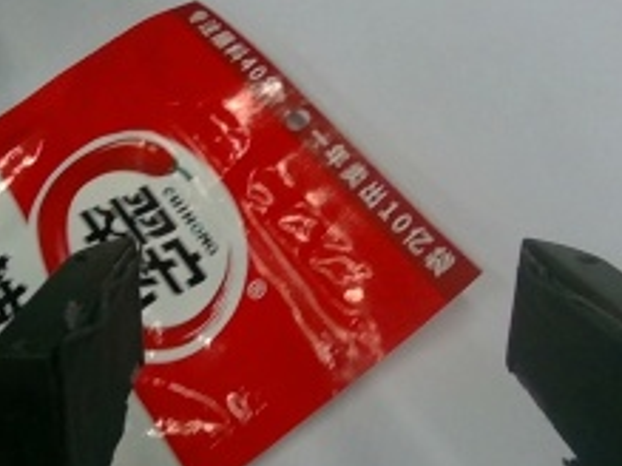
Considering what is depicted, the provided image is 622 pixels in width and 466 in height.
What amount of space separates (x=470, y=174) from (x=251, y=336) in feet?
0.29

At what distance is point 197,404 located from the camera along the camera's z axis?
17.3cm

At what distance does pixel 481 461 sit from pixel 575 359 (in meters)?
0.10

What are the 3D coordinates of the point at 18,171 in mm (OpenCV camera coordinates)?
(-102, -21, 209)

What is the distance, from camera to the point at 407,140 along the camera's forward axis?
8.32 inches

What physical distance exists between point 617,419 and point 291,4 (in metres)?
0.20

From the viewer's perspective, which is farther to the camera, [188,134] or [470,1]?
[470,1]

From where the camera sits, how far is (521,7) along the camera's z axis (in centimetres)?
23.3

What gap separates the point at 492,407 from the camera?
17.4 cm

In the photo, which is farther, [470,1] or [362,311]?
[470,1]

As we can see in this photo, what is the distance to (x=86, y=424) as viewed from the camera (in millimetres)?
72

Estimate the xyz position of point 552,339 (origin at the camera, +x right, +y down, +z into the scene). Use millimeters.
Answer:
(35, 15, 91)

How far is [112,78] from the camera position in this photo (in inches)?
8.77

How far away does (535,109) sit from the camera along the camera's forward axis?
21.4cm

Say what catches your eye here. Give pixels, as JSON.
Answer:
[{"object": "sachet", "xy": [143, 234]}]

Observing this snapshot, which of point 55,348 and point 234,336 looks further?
point 234,336

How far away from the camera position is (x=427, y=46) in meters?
0.23

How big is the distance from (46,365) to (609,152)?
0.19 metres
